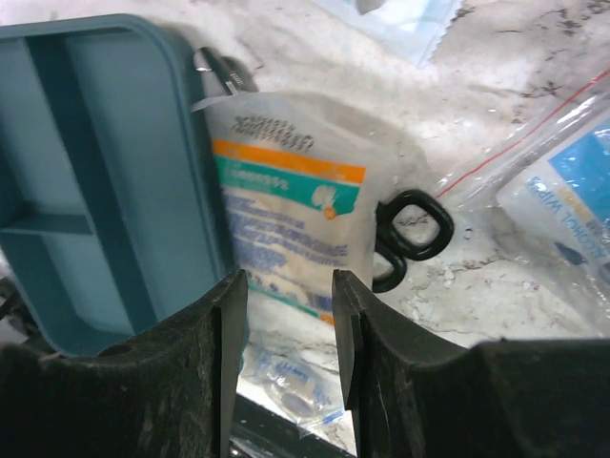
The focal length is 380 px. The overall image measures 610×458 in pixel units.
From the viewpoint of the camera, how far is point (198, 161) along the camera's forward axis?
17.6 cm

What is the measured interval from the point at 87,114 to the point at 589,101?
233mm

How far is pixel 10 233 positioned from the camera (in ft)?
0.792

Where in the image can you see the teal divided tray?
(57, 143)

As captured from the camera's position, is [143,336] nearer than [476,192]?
Yes

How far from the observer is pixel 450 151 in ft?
0.506

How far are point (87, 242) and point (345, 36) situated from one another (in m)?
0.214

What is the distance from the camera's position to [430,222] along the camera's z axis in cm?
17.2

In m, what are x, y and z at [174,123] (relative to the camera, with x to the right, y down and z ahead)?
(-0.068, -0.055, 0.193)

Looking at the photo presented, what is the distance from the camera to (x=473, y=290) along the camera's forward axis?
7.07 inches

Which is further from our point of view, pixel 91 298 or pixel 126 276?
pixel 91 298

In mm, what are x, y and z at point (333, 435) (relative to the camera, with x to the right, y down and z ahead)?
(20, 154, 280)

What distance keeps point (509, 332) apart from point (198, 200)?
0.166m

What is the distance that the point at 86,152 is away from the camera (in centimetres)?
20.6

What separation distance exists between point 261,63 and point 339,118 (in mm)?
43

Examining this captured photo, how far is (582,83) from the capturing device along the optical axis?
0.417 ft

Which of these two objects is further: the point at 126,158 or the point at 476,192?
the point at 126,158

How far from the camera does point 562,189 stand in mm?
136

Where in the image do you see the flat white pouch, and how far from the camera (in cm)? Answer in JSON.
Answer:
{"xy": [286, 210], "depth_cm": 16.8}
